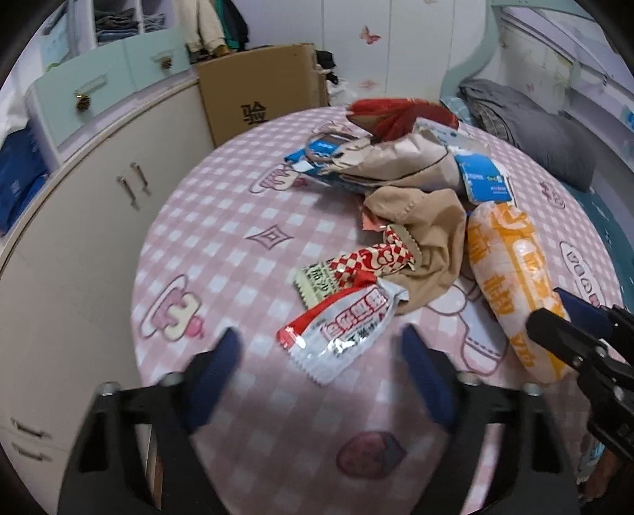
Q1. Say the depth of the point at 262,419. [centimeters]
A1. 10.0 centimeters

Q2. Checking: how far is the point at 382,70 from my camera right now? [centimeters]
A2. 111.4 centimeters

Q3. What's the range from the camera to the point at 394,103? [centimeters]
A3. 16.3 centimeters

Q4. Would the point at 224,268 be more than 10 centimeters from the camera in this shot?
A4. Yes

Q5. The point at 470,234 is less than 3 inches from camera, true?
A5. No

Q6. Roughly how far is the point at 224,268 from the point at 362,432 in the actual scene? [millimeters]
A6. 132 millimeters

